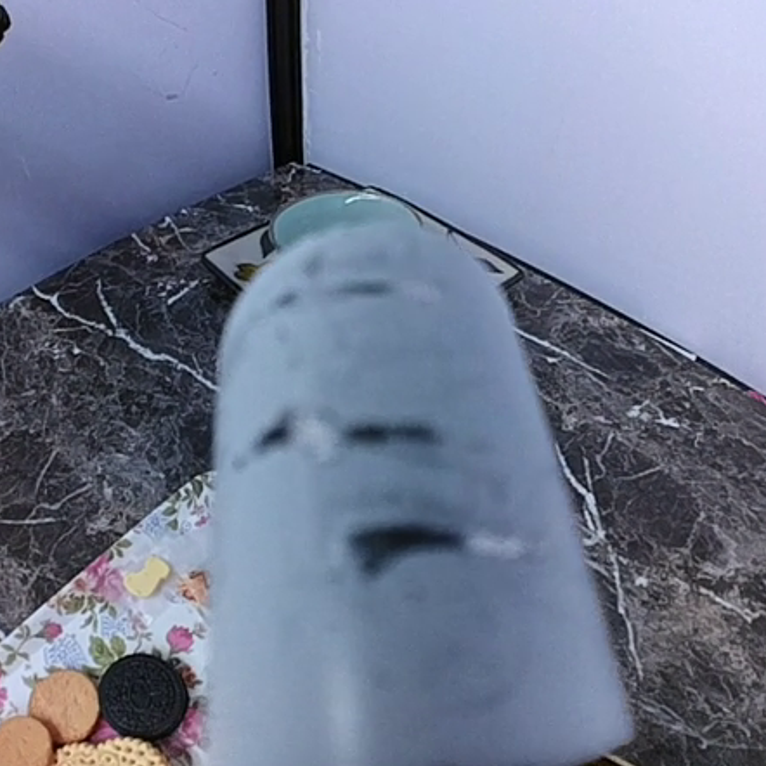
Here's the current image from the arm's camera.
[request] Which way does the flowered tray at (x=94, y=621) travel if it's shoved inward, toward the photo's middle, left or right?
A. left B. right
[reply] B
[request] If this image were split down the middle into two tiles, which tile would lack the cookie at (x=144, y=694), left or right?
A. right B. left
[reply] A
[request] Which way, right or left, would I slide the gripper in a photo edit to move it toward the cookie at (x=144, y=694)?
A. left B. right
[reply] A
